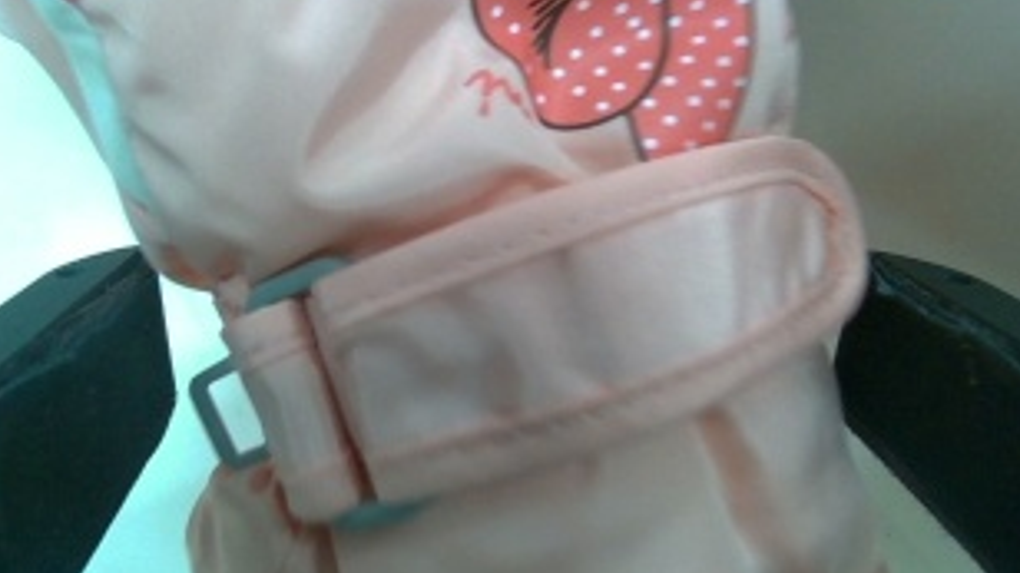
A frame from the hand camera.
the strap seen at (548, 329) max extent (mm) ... 61
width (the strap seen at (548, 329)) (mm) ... 22
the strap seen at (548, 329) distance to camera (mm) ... 62
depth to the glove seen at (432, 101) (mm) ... 62
